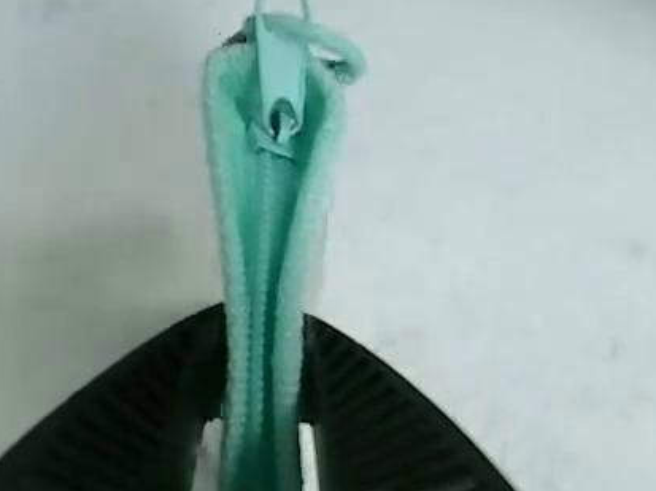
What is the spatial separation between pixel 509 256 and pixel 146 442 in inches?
10.77

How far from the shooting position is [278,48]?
0.425 ft

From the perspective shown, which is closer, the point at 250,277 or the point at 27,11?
the point at 250,277

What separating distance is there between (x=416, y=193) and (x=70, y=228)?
170 mm

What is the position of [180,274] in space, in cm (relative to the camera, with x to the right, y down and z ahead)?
(-7.0, 1.4, 33.7)

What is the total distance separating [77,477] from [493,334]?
0.883 feet

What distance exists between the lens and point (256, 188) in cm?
12.6

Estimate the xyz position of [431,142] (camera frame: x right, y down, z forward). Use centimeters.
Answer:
(5.2, -5.2, 36.2)

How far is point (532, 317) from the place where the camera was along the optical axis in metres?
0.339

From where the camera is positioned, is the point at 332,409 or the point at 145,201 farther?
the point at 145,201

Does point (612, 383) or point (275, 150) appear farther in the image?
point (612, 383)

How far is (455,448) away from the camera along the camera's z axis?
98mm

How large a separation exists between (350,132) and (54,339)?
17.3 cm

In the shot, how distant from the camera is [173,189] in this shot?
34.9 centimetres

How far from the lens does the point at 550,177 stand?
359mm

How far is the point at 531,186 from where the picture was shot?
0.357 metres

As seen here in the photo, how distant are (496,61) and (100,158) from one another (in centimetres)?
21.0

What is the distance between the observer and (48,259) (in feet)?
1.103

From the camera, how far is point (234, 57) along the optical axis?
13.2 cm

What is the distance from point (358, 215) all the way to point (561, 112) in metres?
0.118

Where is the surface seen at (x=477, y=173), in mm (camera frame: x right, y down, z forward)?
(74, -36, 358)
